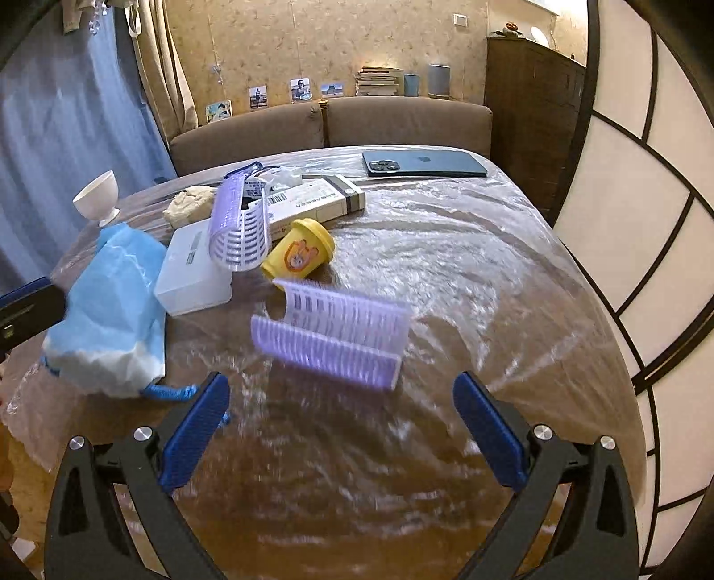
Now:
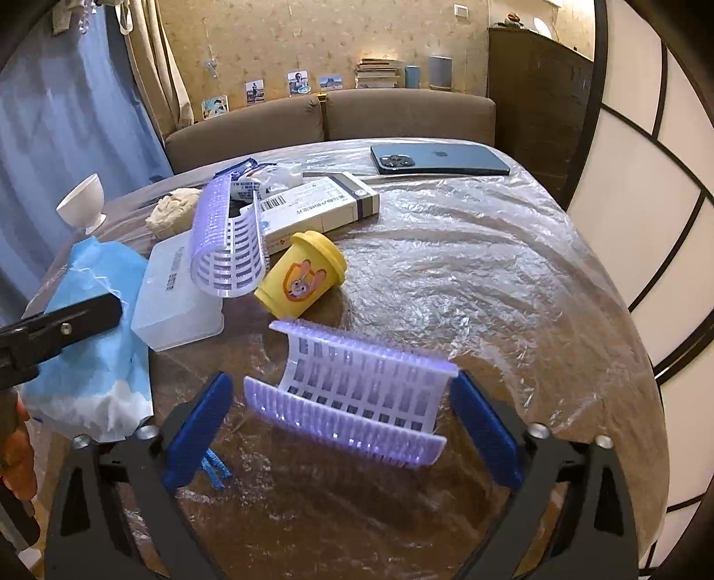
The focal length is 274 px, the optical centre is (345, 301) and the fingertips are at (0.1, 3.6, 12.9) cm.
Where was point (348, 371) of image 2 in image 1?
[332, 322]
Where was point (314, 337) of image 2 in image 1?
[307, 293]
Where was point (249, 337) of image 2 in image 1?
[253, 304]
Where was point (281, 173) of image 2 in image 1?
[284, 175]
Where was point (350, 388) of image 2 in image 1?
[335, 333]
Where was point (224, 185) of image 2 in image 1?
[238, 182]
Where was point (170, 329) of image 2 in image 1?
[187, 296]
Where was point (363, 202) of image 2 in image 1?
[351, 199]
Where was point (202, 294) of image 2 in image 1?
[216, 267]
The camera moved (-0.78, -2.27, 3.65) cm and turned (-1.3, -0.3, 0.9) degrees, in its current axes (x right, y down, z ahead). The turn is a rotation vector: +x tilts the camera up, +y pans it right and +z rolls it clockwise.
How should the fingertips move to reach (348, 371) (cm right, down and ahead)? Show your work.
In image 1: (332, 322)
Lens distortion: small
Without the rotation = (332, 322) rotated by (1.3, 0.3, -0.9) degrees = (334, 316)
Disparity in y = 316 - 371 = -55 px
Pixels from centre = 316 - 301 = 15 px
Depth = (focal length · move down - pixels from centre · move ahead) / disparity = (274 · (-2.27) - 15 · 3.65) / (-55) = (-621.98 - 54.75) / (-55) = -676.73 / (-55) = 12.3 cm
Right of the camera = (x - centre x) · depth / focal length = (348 - 345) · 12.3 / 274 = 0.1 cm
Down from the camera = (y - centre y) · depth / focal length = (371 - 301) · 12.3 / 274 = 3.1 cm
Offset = (right, down, depth) - fingertips = (0.1, 3.1, 12.3) - (0.1, 3.6, 12.9) = (0.0, -0.5, -0.6) cm
Would closing now pinch that exact spot? yes
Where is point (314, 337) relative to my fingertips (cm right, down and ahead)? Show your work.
In image 1: (307, 293)
Lens distortion: small
Without the rotation = (307, 293) rotated by (1.3, 0.3, -0.9) degrees = (308, 287)
Disparity in y = 287 - 337 = -50 px
Pixels from centre = 287 - 301 = -14 px
Depth = (focal length · move down - pixels from centre · move ahead) / disparity = (274 · (-2.27) - (-14) · 3.65) / (-50) = (-621.98 - (-51.1)) / (-50) = -570.88 / (-50) = 11.4 cm
Right of the camera = (x - centre x) · depth / focal length = (314 - 345) · 11.4 / 274 = -1.3 cm
Down from the camera = (y - centre y) · depth / focal length = (337 - 301) · 11.4 / 274 = 1.5 cm
Offset = (right, down, depth) - fingertips = (-1.3, 1.5, 11.4) - (0.1, 3.6, 12.9) = (-1.4, -2.1, -1.5) cm
Would closing now pinch that exact spot? no
